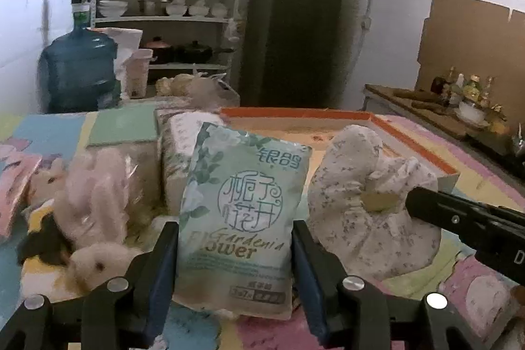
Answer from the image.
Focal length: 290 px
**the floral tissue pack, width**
4.4 centimetres

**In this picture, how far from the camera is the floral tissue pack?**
11.3 centimetres

